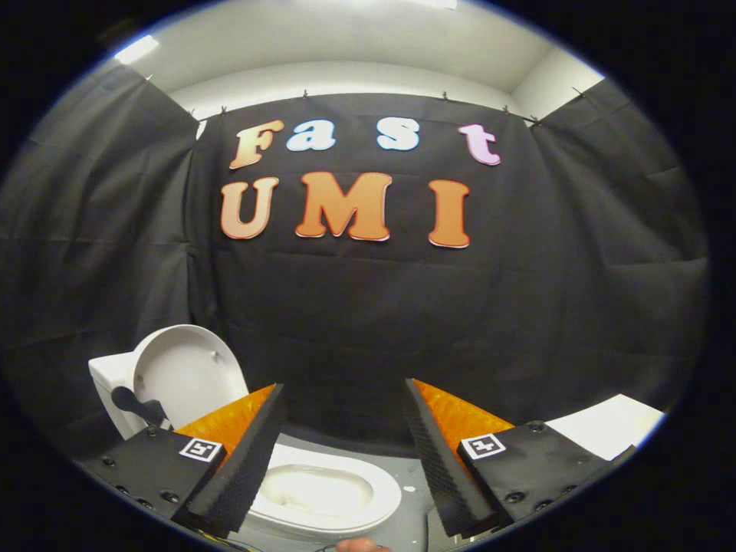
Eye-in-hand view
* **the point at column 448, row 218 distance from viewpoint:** 100.0 centimeters
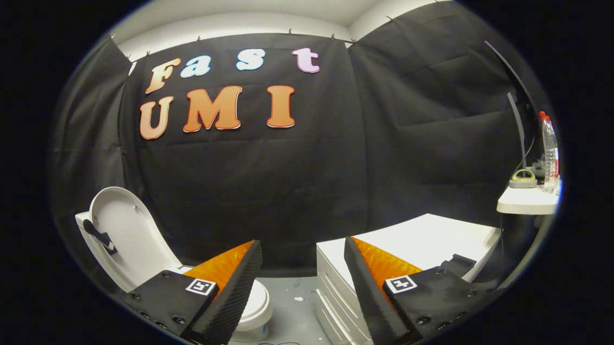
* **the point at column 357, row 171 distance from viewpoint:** 115.1 centimeters
